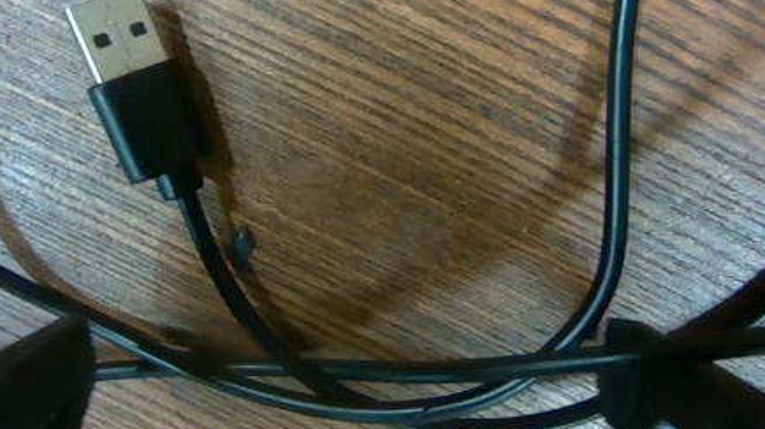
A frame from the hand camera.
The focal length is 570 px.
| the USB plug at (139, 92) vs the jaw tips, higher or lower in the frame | higher |
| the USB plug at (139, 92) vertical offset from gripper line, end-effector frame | 0.04 metres up |
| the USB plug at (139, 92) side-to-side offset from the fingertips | 0.03 metres to the left |
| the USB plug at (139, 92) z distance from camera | 0.09 metres |
